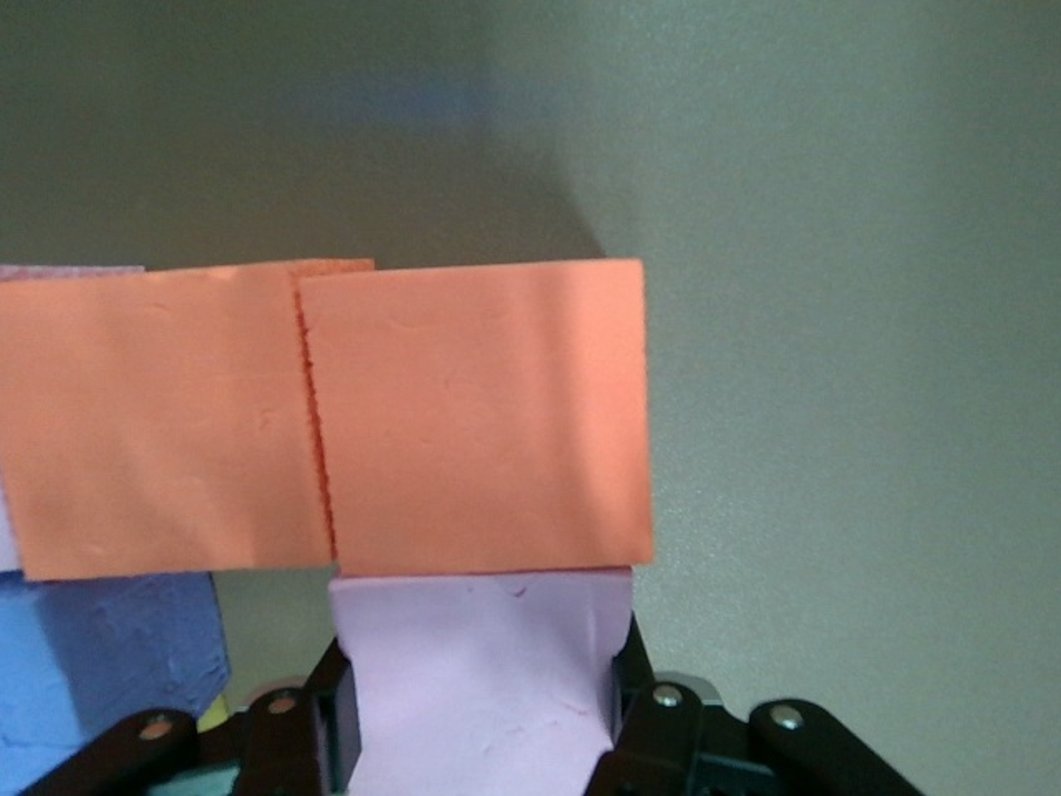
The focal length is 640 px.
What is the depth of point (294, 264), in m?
0.12
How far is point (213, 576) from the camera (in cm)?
19.0
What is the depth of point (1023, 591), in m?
0.19
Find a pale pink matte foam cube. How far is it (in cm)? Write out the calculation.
Pixel: (481, 680)
Edge pixels: (356, 688), (613, 682)
Size in pixels = √((613 − 356)² + (688 − 682)²) = 257 px
Physical size ≈ 5.1 cm
Depth = focal length × physical size / size in pixels = 640 × 5.1 / 257 = 12.7 cm
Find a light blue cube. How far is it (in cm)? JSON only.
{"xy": [98, 674], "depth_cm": 13.7}
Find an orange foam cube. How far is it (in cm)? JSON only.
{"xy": [474, 413], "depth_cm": 12.1}
